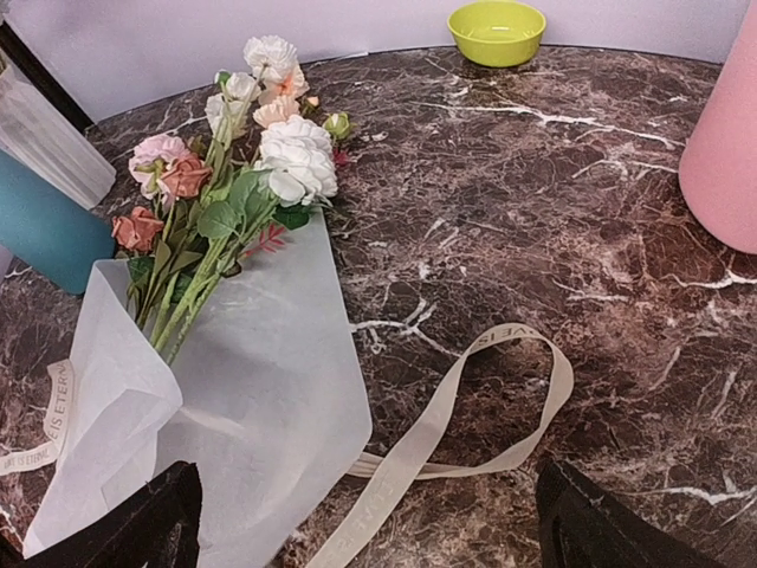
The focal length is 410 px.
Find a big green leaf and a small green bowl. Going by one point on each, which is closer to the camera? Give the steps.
Big green leaf: pixel (217, 224), depth ≈ 31.0 cm
Small green bowl: pixel (498, 30), depth ≈ 41.0 cm
Compare the depths: 31.0 < 41.0
Closer: big green leaf
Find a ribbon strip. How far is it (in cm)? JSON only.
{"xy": [393, 473], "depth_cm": 24.1}
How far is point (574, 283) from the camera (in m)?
0.28
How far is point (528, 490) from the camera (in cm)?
22.1
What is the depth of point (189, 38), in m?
0.50
